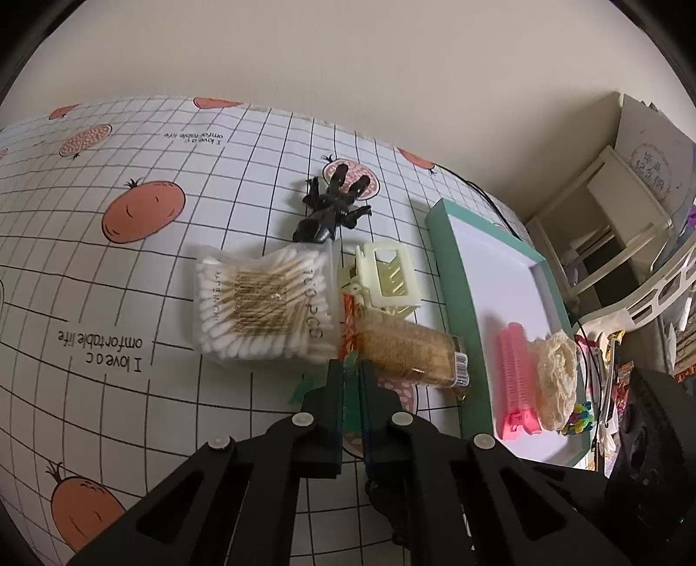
**please estimate depth for point (335,362)
(in cm)**
11.5 cm

**Is the table at pixel (130,270) at a shallower depth than point (336,249)? Answer yes or no.**
Yes

**I want to know how far the cotton swab pack at pixel (265,304) is from the camera. (in cm)**
12.4 cm

**Point (506,442) nearer to the lens than point (266,130)? Answer yes or no.**
Yes

**Who's farther from the camera here, point (411,358) or point (342,244)?**
Point (342,244)

**Work out how far point (330,305) is from the camera's viewpoint. (in cm)**
14.4 cm

**Distance from the cotton swab pack at pixel (265,304) to the table at pixel (130,270)? (in cm)**
9.9 cm

